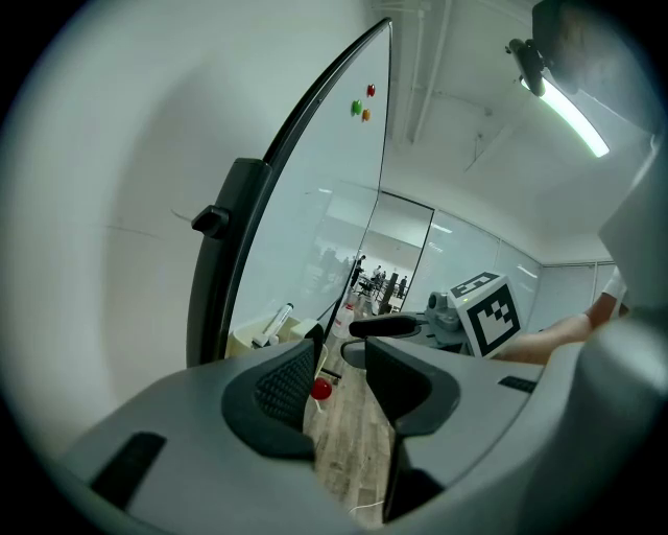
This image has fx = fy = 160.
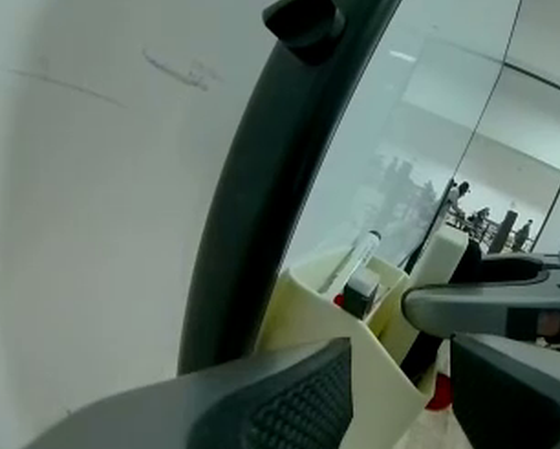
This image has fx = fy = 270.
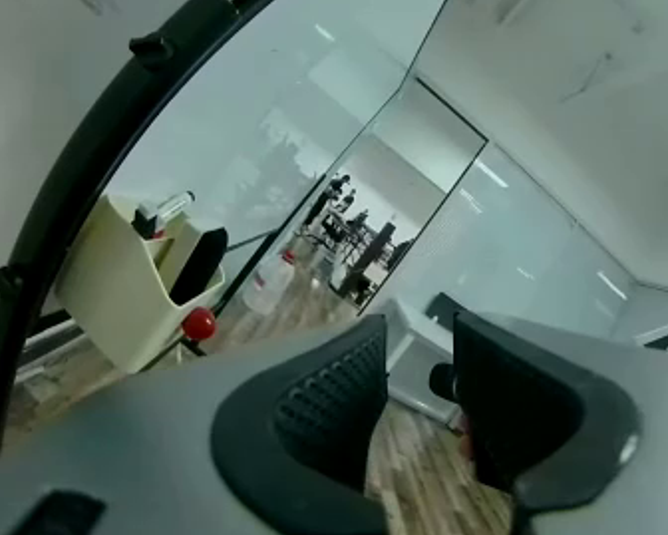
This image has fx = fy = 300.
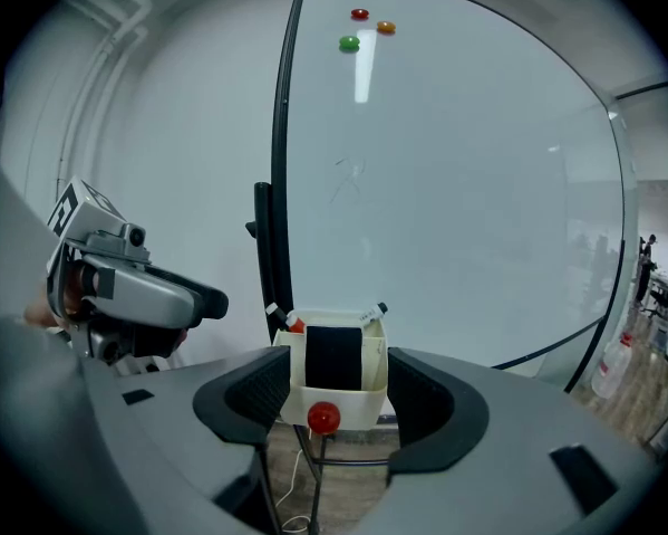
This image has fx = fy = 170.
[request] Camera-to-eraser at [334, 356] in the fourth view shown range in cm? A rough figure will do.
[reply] 14 cm.
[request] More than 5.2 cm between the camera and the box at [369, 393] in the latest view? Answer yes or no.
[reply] Yes.
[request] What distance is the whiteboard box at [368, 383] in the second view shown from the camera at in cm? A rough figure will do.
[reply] 13 cm.
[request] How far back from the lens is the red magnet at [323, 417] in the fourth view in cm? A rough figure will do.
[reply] 12 cm.
